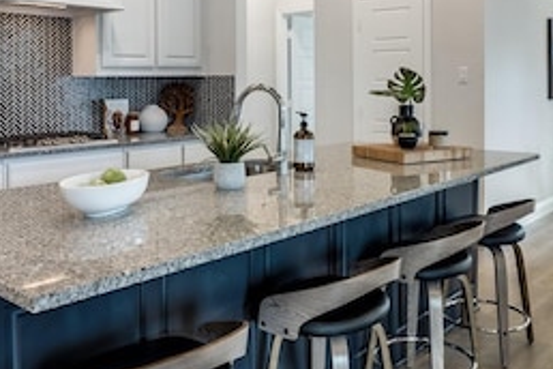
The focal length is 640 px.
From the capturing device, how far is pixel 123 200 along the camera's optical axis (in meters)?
1.96

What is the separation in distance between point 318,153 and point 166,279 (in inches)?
69.6

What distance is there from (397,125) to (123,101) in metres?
2.29

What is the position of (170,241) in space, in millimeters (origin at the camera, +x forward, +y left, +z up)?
(1682, 275, -137)

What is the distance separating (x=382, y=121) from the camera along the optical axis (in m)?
5.29

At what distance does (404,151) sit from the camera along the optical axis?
305 cm

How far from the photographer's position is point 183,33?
4738mm

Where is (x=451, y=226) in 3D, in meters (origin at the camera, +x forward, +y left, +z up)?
(2.73, -0.72, -0.16)

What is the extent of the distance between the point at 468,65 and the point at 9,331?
4.09 m

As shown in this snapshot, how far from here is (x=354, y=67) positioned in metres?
5.43

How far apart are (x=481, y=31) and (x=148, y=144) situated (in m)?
2.60

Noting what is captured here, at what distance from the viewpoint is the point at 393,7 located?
5141 millimetres

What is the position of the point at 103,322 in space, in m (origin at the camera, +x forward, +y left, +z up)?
(1.79, 0.47, -0.36)

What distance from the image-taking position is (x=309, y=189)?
94.5 inches

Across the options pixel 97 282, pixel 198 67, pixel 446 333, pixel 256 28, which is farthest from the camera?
pixel 256 28

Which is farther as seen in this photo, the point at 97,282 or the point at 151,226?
the point at 151,226

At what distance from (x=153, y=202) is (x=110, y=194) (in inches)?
11.3

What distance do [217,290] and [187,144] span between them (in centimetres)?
246

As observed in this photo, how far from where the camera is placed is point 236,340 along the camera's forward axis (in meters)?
1.58

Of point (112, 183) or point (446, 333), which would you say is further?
point (446, 333)

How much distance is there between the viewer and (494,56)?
4.89 m

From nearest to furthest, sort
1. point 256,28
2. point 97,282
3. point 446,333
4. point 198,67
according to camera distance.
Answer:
1. point 97,282
2. point 446,333
3. point 198,67
4. point 256,28

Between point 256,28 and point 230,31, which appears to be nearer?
point 230,31
